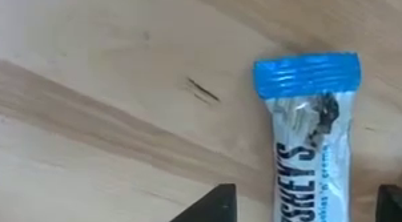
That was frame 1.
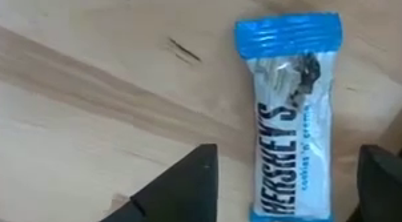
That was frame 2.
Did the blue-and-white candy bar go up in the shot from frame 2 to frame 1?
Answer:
No.
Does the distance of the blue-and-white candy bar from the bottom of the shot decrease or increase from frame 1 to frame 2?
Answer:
Increase.
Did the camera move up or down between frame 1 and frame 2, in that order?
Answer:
Down.
